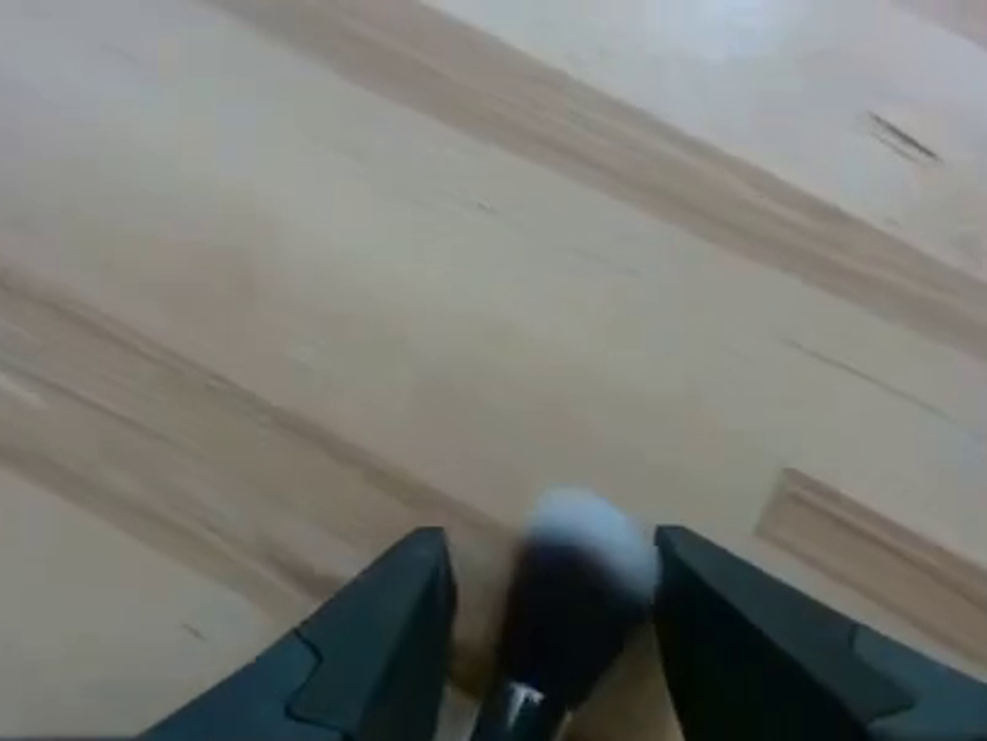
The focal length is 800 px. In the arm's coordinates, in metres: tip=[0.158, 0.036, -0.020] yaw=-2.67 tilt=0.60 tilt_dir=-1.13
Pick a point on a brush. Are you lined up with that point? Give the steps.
Brush: at (569, 581)
Going straight down, the gripper lands at: (561, 565)
Gap right in the image ≈ 0.000 m
Gap up in the image ≈ -0.002 m
Image right, in the arm's axes = (cos(yaw), sin(yaw)) = (cos(-2.67), sin(-2.67)) = (-0.891, -0.454)
Image up, in the arm's axes = (-sin(yaw), cos(yaw)) = (0.454, -0.891)
Move = gap right × image right + gap up × image up = 0.000 × (-0.891, -0.454) + (-0.002) × (0.454, -0.891) = (-0.001, 0.002) m
New position = tip + move = (0.158, 0.036) + (-0.001, 0.002) = (0.157, 0.038) m
Distance to move = √((-0.001)² + 0.002²) = 0.002 m
Lined up (within 0.02 m)? 0.002 < 0.02, so yes
